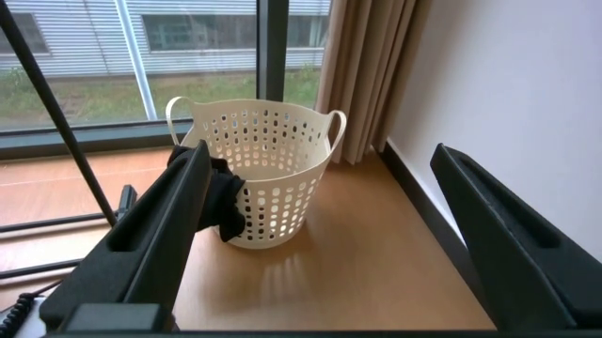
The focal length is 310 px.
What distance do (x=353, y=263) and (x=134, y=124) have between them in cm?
98.7

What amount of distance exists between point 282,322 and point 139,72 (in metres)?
1.043

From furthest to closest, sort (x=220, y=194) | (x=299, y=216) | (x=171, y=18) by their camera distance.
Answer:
1. (x=171, y=18)
2. (x=299, y=216)
3. (x=220, y=194)

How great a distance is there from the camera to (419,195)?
107.3cm

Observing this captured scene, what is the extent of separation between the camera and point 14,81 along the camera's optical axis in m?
1.041

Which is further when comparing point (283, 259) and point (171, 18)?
point (171, 18)

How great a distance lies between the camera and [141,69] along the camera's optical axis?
45.93 inches

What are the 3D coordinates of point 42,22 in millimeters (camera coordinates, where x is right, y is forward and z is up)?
(-822, 965, 474)

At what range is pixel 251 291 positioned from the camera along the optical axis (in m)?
0.797

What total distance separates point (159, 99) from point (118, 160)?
320 millimetres

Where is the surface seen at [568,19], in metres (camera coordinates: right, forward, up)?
(0.530, 0.591, 0.296)

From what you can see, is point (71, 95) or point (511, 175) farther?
point (71, 95)

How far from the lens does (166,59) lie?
3.872ft

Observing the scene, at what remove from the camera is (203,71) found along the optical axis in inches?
49.56

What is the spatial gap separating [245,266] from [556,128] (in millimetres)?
817

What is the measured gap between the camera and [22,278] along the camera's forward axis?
760 millimetres

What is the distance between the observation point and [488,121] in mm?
805

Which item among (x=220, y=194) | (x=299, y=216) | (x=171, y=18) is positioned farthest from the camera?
(x=171, y=18)

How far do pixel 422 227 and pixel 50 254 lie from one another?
108.5 cm

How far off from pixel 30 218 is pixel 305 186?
0.814 meters

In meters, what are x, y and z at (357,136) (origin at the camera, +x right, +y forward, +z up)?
(0.229, 1.184, 0.127)

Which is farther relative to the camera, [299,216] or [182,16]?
[182,16]

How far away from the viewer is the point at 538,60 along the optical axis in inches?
25.90
